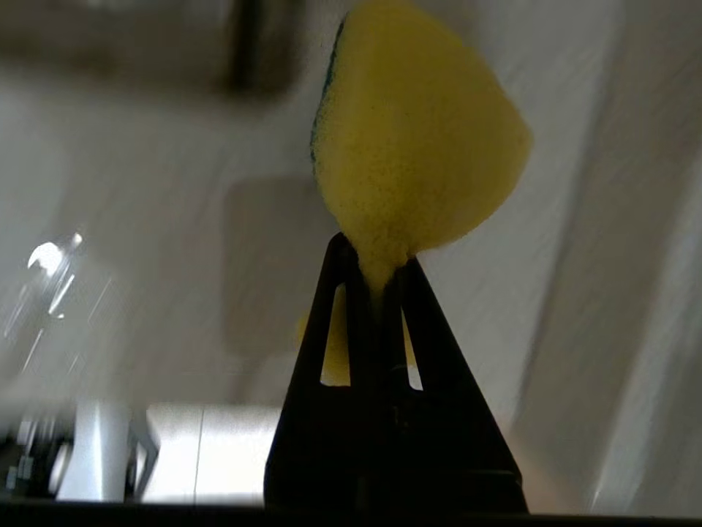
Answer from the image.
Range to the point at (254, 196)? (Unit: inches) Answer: 5.5 in
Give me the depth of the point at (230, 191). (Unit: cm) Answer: 13.7 cm
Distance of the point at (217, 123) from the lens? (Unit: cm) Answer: 13.2 cm
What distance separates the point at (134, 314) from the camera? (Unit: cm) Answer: 13.7 cm
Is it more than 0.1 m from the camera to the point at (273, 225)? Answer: Yes
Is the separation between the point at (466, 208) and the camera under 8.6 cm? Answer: No
